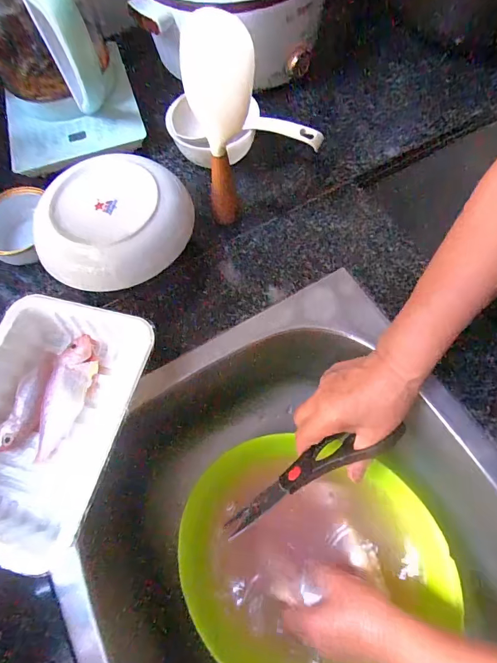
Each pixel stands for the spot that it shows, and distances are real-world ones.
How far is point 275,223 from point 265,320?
0.441 ft

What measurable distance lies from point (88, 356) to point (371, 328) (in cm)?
30.5

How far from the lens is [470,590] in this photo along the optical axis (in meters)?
0.360

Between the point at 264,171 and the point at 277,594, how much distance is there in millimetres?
509

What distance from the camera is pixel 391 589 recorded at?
392 millimetres

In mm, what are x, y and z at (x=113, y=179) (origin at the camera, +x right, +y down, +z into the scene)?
(-142, -160, 400)

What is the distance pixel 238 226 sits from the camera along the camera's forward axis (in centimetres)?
47.7

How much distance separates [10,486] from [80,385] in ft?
0.372

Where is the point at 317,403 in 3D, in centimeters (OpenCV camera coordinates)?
(6.7, 7.0, 36.7)

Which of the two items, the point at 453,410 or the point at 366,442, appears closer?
the point at 366,442

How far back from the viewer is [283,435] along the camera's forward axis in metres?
0.455

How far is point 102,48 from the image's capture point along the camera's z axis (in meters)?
0.527

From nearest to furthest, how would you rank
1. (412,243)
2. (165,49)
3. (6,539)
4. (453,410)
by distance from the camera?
(6,539) < (453,410) < (412,243) < (165,49)

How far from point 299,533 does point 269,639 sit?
4.18 inches

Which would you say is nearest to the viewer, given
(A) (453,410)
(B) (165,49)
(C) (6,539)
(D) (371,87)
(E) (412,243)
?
(C) (6,539)

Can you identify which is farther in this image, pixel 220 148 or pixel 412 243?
pixel 412 243

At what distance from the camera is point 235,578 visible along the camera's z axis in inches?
16.69

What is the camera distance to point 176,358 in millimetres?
413

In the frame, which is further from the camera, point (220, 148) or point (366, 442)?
point (220, 148)

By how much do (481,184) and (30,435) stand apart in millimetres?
470

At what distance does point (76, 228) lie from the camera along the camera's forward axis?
38.4 cm

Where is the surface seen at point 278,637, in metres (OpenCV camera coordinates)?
(0.031, 0.321, 0.392)

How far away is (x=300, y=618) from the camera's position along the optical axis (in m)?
0.391
